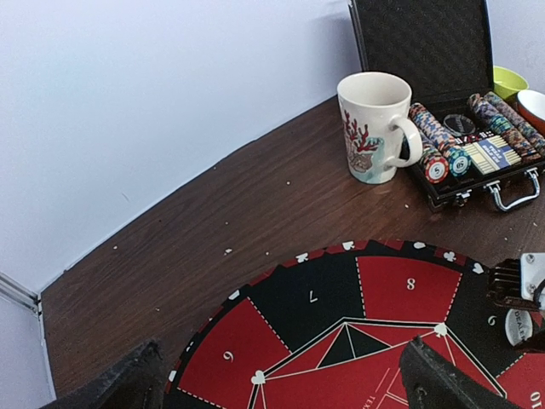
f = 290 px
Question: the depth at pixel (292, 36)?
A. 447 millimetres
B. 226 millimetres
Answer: A. 447 millimetres

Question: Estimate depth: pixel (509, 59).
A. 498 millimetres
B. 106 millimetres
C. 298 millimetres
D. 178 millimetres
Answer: A. 498 millimetres

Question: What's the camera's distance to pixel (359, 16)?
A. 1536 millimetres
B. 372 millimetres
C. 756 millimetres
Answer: B. 372 millimetres

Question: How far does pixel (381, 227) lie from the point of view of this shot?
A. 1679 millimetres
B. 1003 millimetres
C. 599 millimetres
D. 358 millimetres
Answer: D. 358 millimetres

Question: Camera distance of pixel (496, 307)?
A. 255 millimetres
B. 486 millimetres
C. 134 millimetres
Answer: A. 255 millimetres

